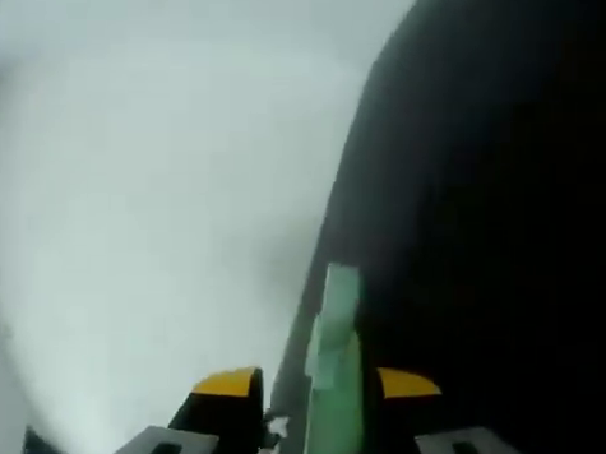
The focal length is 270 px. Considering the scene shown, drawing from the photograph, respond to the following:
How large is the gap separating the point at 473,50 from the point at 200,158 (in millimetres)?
593

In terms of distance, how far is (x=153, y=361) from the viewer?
0.688m

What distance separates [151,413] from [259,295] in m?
0.739

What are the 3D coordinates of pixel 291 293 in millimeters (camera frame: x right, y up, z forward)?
(-29, -164, 651)

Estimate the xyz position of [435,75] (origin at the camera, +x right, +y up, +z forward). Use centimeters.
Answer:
(8.5, 10.1, 14.2)

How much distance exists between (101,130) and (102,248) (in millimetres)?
331

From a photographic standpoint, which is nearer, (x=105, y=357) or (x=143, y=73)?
(x=143, y=73)

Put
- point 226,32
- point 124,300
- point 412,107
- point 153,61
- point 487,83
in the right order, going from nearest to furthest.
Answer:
point 487,83 < point 412,107 < point 226,32 < point 153,61 < point 124,300

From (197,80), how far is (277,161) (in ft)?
0.954

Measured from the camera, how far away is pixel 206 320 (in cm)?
66.2

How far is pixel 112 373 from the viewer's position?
702mm

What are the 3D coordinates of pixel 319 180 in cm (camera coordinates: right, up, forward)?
(3.7, 10.5, 60.3)

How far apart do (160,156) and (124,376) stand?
0.771 m

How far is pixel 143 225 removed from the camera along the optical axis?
61.2cm

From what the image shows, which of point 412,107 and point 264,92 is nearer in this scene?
point 412,107

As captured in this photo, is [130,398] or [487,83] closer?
[487,83]

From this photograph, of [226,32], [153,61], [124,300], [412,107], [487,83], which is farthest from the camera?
[124,300]

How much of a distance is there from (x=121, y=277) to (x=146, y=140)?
38.1 centimetres

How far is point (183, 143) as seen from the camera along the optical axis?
0.579 metres

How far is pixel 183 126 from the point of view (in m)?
0.571

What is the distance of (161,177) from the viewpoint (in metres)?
0.592

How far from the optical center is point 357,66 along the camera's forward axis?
0.482 metres

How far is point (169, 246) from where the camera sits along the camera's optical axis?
2.045ft
